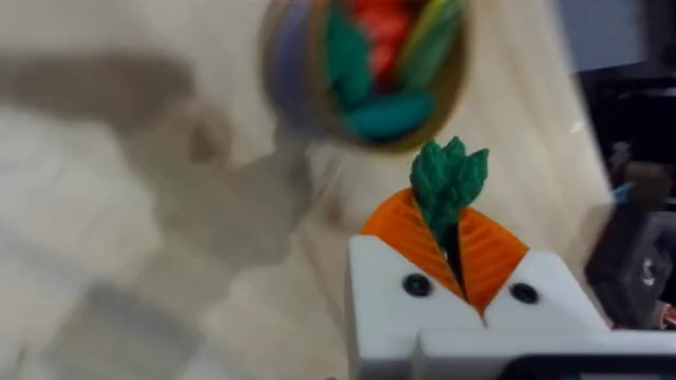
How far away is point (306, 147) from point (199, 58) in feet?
0.370

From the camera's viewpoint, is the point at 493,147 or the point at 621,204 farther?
the point at 621,204

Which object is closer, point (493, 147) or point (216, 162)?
point (216, 162)

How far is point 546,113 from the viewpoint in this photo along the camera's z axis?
55.6 centimetres

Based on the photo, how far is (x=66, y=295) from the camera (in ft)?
0.847

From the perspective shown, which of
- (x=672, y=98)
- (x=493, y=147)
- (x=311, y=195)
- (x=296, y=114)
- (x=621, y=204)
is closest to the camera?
(x=296, y=114)

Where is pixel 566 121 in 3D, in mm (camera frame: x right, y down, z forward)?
(357, -111, 592)

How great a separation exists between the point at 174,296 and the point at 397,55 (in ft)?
0.839

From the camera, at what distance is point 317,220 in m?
0.364

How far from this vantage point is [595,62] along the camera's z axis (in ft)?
4.673

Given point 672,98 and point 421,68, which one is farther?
point 672,98

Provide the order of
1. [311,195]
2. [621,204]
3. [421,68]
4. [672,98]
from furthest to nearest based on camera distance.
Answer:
1. [672,98]
2. [621,204]
3. [311,195]
4. [421,68]

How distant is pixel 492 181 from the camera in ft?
1.677

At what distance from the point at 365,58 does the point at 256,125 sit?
0.106m

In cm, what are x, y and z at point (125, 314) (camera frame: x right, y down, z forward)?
(-15.3, 8.8, 28.1)

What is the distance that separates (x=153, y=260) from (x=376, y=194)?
21.7 centimetres

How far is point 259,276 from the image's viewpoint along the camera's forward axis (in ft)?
1.107

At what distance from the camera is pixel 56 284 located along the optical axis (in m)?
0.254

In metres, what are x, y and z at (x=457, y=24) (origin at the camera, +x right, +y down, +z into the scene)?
(0.090, -0.123, 0.281)

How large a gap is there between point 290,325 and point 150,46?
261 mm

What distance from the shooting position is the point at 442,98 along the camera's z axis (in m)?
0.303

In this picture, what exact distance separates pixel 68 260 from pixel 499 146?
1.570 ft

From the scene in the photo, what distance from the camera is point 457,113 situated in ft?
1.474
